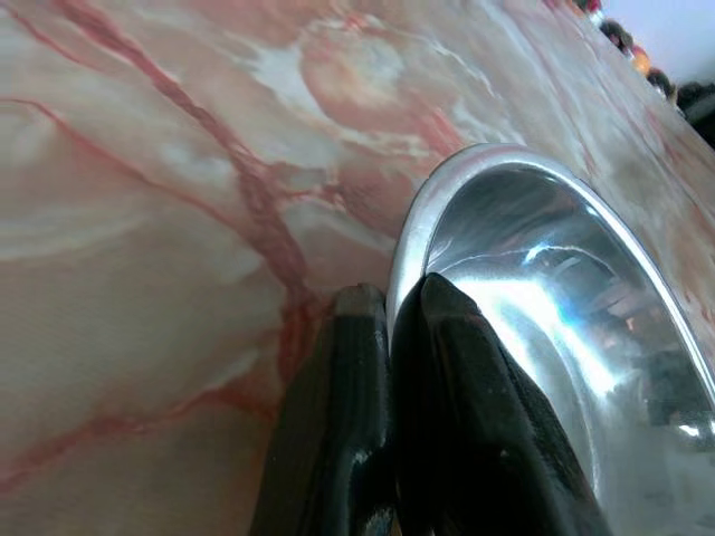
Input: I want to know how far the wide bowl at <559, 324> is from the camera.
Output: 18.8cm
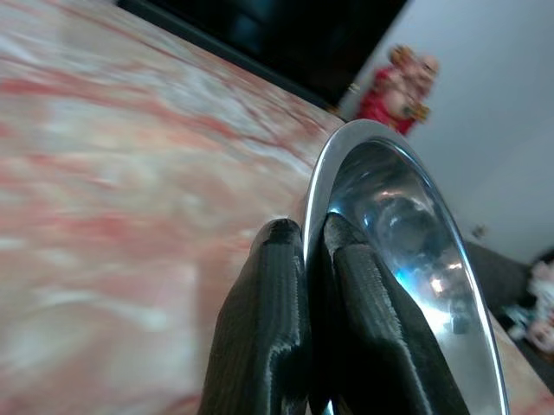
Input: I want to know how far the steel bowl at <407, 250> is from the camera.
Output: 19.8cm
